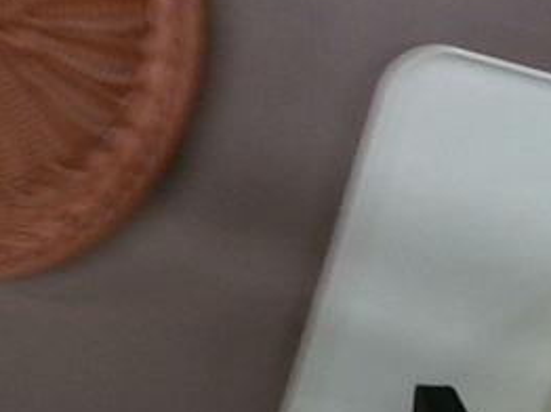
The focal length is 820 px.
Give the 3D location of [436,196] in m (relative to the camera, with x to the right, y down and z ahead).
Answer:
(0.090, -0.006, 0.464)

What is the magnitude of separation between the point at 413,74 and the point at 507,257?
0.380ft

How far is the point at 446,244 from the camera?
470 millimetres

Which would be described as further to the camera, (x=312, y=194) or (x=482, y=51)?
(x=312, y=194)

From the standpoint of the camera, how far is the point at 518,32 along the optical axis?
44.0 cm

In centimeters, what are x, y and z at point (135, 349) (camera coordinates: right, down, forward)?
(-8.7, 8.8, 50.9)

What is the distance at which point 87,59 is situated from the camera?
0.458m

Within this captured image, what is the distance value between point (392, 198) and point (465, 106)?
0.066m

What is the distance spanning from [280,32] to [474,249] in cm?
16.4

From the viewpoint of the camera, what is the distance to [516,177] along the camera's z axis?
0.457 metres

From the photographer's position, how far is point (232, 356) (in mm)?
502

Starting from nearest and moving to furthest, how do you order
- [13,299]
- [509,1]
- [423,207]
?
[509,1] → [423,207] → [13,299]

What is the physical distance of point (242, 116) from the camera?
46.8cm

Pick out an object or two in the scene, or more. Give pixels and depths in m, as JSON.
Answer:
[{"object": "tray", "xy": [486, 228], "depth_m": 0.465}]

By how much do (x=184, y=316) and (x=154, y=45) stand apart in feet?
0.550

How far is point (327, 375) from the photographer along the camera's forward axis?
496 mm

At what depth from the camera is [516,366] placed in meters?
0.481

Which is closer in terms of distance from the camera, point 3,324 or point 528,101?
point 528,101
